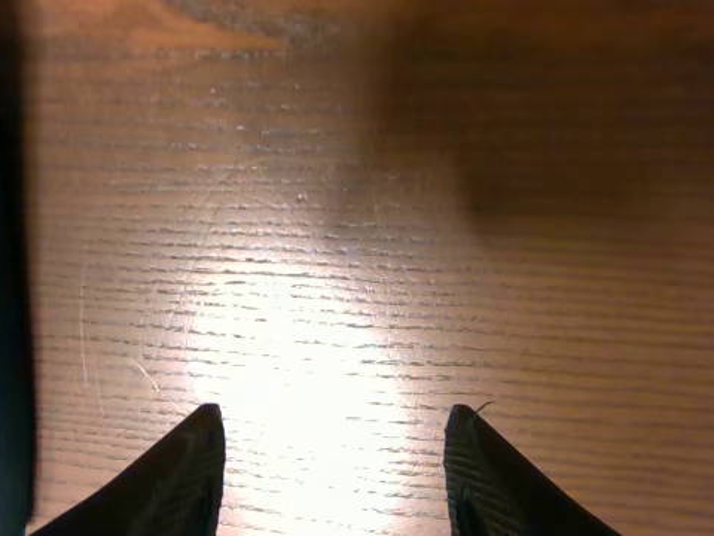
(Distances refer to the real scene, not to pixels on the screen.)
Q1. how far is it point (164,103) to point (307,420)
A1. 10.5 centimeters

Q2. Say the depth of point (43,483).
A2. 17.3 centimeters

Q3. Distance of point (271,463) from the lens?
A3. 16.3 centimeters

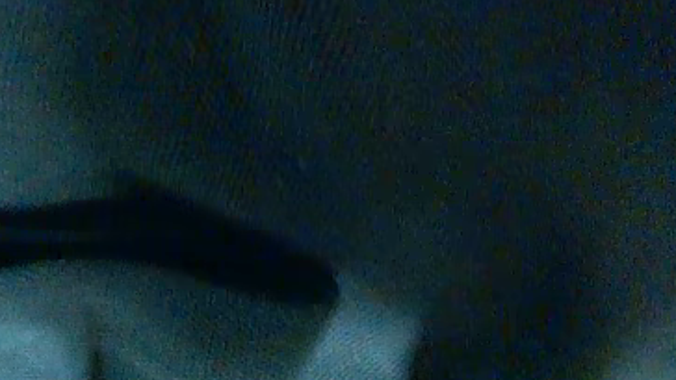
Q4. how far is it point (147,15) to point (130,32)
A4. 0.4 centimeters

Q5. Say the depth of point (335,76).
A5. 10.3 centimeters

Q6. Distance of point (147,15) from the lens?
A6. 9.8 centimeters

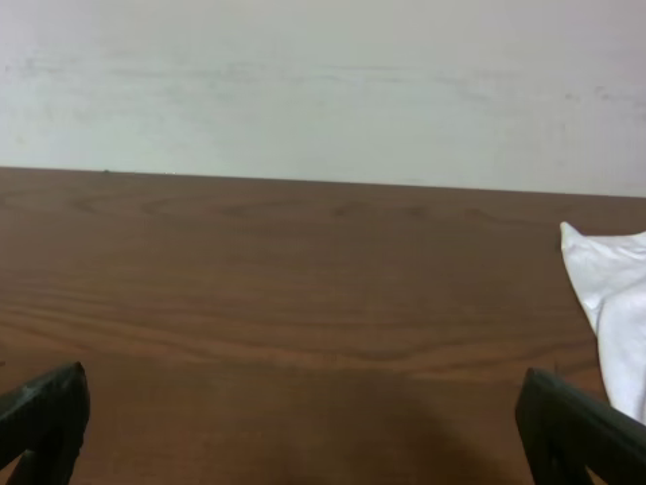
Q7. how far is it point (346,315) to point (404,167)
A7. 28.1 centimeters

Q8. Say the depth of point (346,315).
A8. 37.2 centimeters

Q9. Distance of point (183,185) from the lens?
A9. 58.6 centimeters

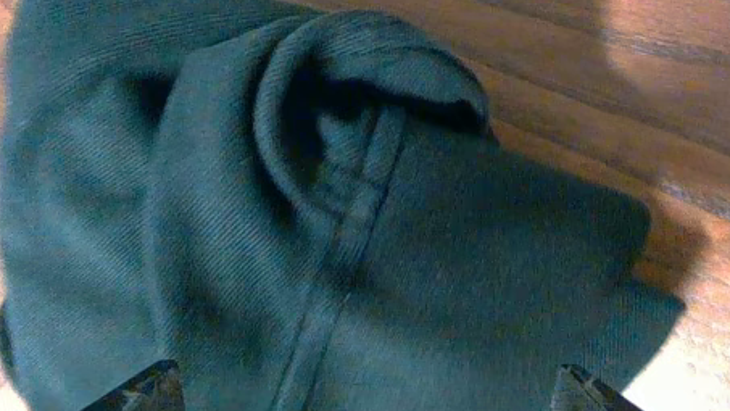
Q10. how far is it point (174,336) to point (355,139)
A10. 7.2 centimeters

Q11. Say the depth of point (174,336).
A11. 14.2 centimeters

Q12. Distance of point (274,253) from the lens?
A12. 13.6 centimeters

